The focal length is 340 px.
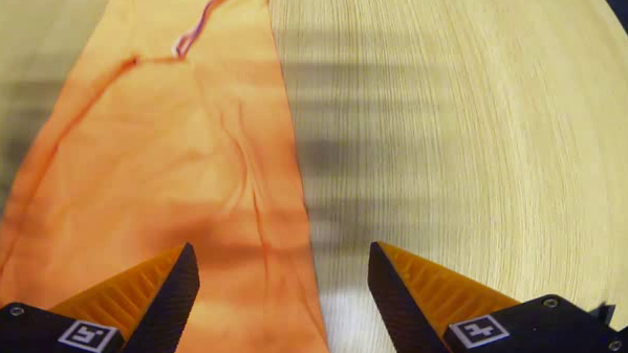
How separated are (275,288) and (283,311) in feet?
0.07

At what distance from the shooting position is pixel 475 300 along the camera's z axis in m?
0.10

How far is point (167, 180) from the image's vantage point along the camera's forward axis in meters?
0.23

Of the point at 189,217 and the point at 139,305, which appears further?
the point at 189,217

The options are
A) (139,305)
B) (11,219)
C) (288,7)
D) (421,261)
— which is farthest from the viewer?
(288,7)

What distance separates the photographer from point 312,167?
9.79 inches

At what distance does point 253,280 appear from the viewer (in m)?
0.22

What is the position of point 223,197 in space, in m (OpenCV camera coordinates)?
(-0.063, 0.018, 0.234)

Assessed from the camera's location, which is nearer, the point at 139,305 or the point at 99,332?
the point at 99,332

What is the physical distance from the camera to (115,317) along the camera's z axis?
88mm

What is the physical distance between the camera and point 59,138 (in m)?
0.23

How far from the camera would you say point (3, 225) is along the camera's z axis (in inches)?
8.11

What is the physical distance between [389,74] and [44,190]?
317 millimetres

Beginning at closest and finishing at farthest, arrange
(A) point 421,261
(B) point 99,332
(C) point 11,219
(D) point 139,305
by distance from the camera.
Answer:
(B) point 99,332, (D) point 139,305, (A) point 421,261, (C) point 11,219

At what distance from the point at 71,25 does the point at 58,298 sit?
34.1 centimetres

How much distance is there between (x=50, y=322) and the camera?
0.07 m

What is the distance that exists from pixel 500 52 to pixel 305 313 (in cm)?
32.1

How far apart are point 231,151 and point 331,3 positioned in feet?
0.65

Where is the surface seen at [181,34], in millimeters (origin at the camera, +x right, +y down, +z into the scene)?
(-116, -139, 254)

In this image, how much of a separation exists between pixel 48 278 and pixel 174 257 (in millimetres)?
172

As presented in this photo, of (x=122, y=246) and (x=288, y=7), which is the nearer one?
(x=122, y=246)

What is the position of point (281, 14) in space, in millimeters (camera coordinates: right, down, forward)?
(-29, -176, 288)

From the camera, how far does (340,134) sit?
0.26 m
